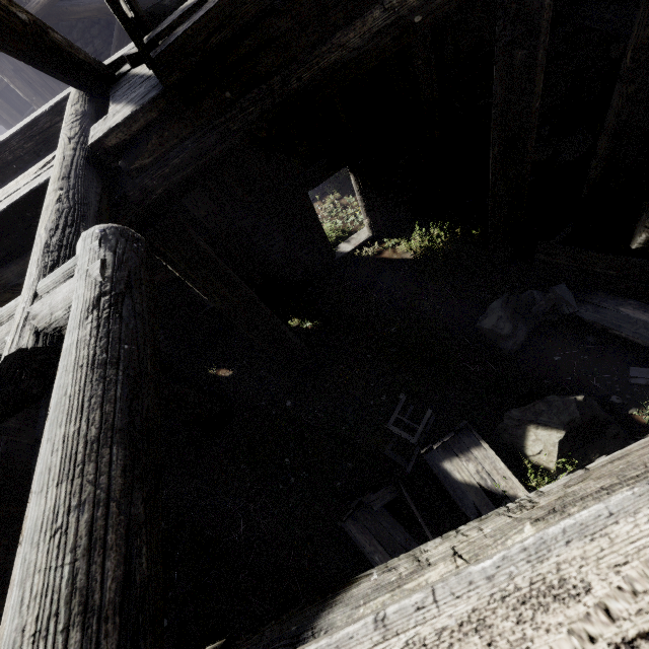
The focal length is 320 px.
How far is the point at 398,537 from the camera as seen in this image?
5.18m

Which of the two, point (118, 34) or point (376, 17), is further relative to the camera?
point (118, 34)

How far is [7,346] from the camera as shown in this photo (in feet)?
5.31

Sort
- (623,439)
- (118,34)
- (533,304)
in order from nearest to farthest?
(623,439), (533,304), (118,34)

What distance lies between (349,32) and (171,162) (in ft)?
6.59

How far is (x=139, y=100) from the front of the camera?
284 centimetres

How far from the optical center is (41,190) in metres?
2.95

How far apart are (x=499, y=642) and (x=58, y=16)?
14.9 meters

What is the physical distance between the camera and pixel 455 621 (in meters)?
0.57

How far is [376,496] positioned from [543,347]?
3.97m

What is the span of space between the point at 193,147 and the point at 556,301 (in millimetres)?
5680

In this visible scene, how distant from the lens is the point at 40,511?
3.27 feet

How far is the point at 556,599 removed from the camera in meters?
0.54

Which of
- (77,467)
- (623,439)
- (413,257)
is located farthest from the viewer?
(413,257)

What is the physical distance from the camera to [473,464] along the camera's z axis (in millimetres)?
5105

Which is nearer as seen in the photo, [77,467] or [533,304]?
[77,467]

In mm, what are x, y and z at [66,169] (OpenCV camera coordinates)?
(-2195, -1315, 2760)

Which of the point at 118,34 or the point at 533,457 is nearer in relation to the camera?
the point at 533,457

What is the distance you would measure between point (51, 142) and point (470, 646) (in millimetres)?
6665

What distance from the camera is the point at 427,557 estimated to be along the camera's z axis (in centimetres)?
101

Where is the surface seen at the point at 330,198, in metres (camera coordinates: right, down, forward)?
(0.18, -4.10, 10.53)

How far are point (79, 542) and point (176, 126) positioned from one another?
3252 millimetres

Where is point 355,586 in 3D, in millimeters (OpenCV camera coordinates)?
(101, 856, 1060)
